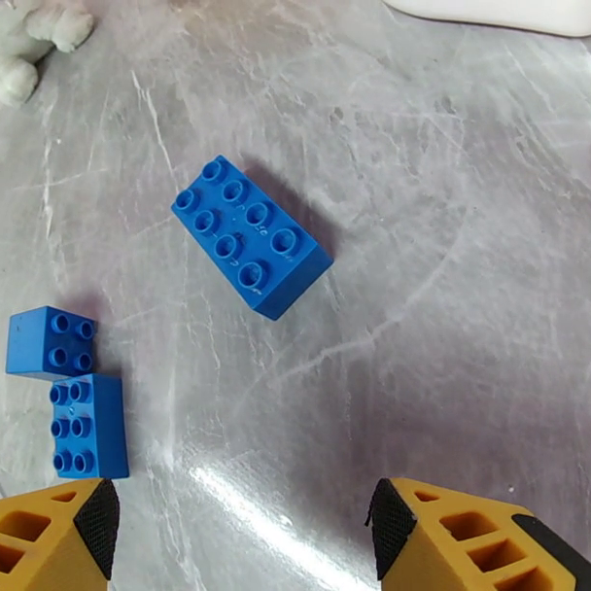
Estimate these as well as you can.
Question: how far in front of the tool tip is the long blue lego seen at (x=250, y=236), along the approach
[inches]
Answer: 3.3 in

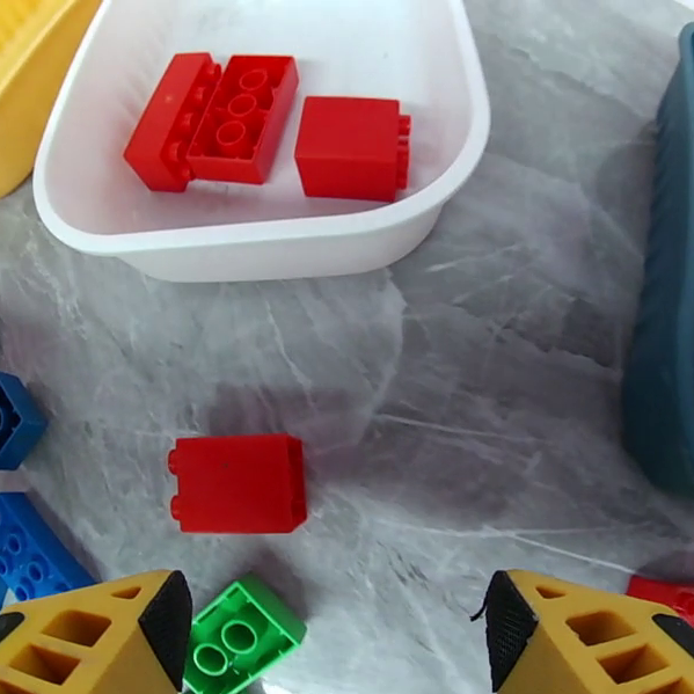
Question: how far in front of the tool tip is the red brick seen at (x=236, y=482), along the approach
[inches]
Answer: 2.3 in

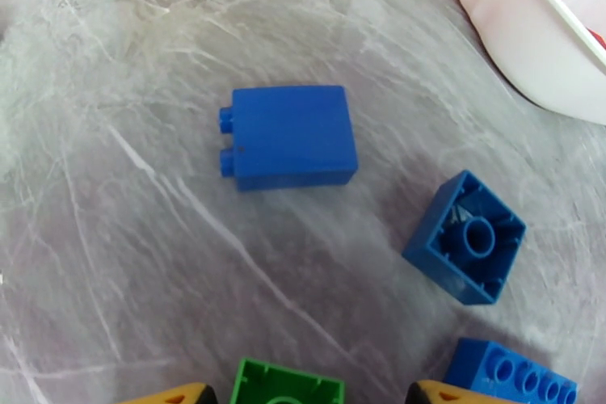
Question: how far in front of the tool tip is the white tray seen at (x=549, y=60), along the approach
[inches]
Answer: 2.8 in

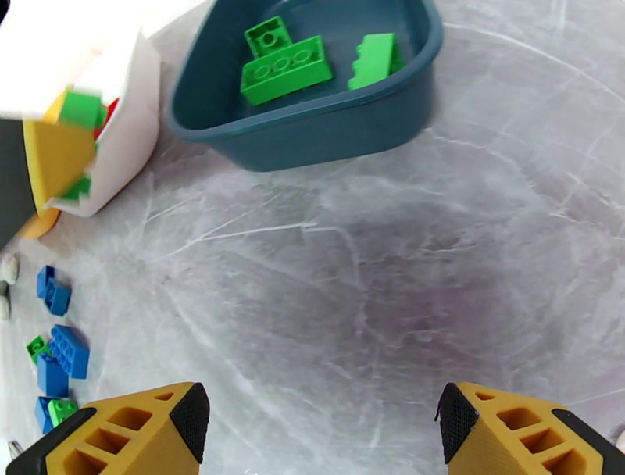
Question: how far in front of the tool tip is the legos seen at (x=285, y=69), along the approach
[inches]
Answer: 7.1 in

